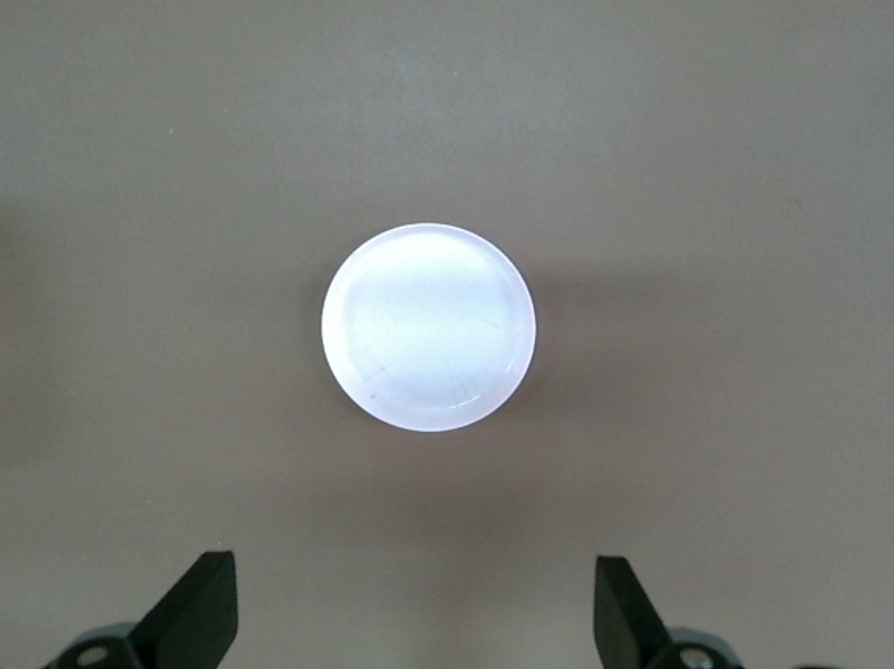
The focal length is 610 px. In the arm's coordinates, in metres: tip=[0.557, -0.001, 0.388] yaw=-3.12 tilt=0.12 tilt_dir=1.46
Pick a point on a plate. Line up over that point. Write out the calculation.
Plate: pixel (428, 325)
Where the gripper would land: (450, 312)
Gap right in the picture ≈ -0.020 m
Gap up in the picture ≈ -0.011 m
Picture right, in the arm's axes = (cos(yaw), sin(yaw)) = (cos(-3.12), sin(-3.12)) = (-1.000, -0.022)
Picture up, in the arm's axes = (-sin(yaw), cos(yaw)) = (0.022, -1.000)
Move = gap right · picture right + gap up · picture up = -0.020 · (-1.000, -0.022) + (-0.011) · (0.022, -1.000) = (0.020, 0.011) m
Goal = tip + move = (0.557, -0.001) + (0.020, 0.011) = (0.577, 0.010) m
Length of the move = √(0.020² + 0.011²) = 0.023 m
Lined up already (within 0.02 m)? 0.023 ≥ 0.02, so no
